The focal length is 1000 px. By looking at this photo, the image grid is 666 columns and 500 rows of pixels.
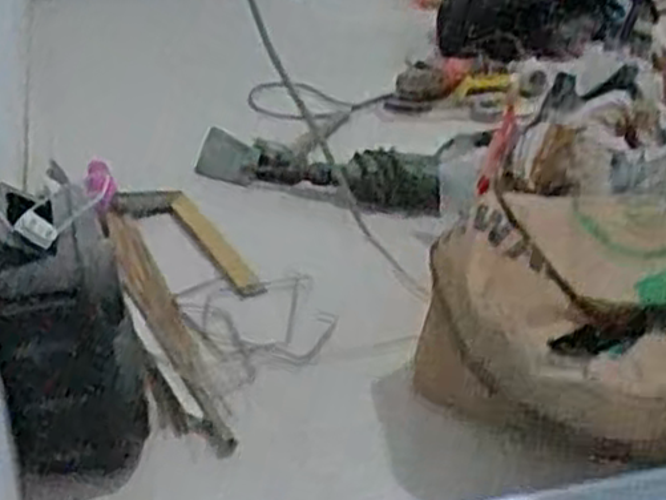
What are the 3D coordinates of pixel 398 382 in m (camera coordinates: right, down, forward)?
(0.079, 0.160, 1.213)

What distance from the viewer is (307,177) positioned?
5.108 ft

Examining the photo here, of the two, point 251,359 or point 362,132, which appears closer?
point 251,359

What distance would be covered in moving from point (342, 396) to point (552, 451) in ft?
0.866

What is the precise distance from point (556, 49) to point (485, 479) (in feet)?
3.775

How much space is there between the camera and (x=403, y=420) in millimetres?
1201

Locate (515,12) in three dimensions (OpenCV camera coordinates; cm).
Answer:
(40.3, -52.6, 222.4)

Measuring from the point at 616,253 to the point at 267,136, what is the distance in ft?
2.391

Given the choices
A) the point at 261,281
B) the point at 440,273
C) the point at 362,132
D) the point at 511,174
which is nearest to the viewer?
the point at 440,273

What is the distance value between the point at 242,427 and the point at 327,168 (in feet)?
1.505

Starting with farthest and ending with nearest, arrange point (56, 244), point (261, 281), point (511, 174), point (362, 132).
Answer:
point (362, 132), point (261, 281), point (511, 174), point (56, 244)

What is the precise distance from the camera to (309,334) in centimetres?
134.7

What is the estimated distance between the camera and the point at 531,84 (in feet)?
5.792

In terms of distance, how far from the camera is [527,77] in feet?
5.771

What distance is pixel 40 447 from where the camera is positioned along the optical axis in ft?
3.426

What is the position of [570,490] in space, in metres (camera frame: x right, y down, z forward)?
(0.233, 0.235, 0.982)

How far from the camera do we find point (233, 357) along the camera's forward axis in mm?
1229

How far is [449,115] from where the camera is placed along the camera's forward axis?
181.4 centimetres

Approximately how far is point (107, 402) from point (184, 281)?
44.1cm

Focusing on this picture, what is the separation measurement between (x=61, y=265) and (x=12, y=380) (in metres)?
0.137

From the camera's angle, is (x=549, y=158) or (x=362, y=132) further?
(x=362, y=132)

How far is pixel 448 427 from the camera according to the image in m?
1.174

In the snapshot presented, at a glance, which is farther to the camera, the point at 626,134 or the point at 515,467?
the point at 626,134
